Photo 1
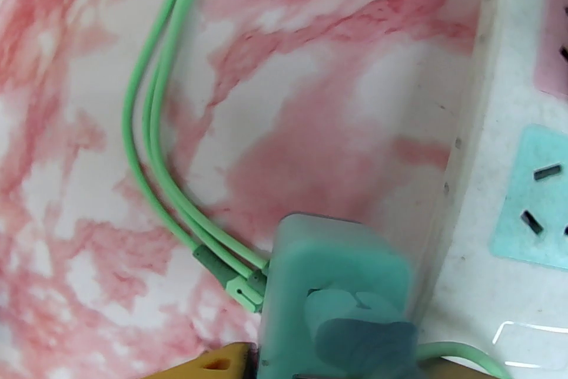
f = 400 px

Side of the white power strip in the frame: right.
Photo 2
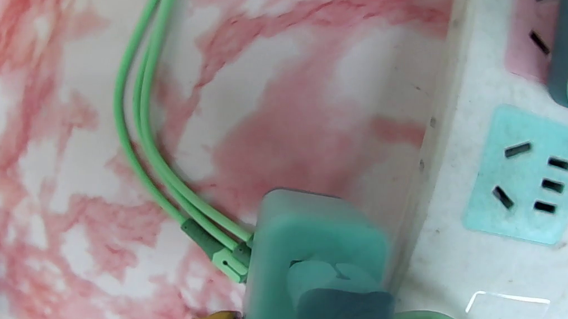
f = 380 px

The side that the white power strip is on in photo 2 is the right.
